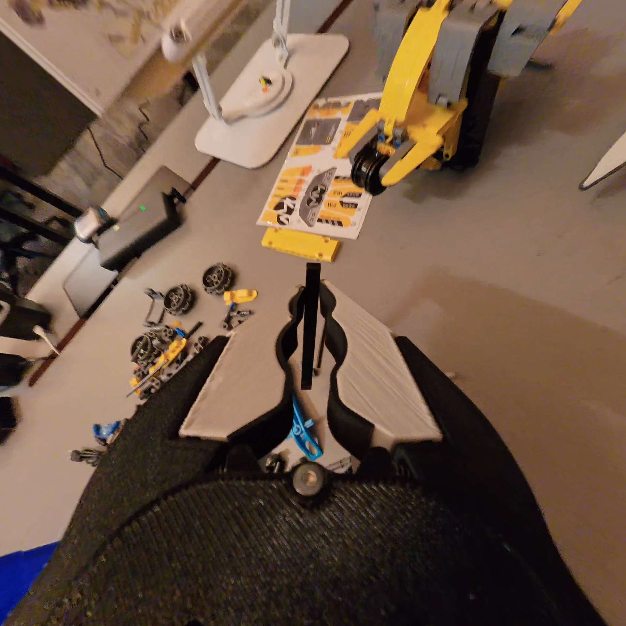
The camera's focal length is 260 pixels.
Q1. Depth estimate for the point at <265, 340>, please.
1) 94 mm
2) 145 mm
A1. 1)

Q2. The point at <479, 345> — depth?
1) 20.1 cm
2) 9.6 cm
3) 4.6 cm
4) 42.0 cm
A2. 1)

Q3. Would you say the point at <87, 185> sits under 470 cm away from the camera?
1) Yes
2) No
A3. 1)

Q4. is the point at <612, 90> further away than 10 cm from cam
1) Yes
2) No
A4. 1)

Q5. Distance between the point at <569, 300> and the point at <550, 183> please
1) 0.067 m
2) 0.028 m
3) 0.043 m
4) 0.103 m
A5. 4)

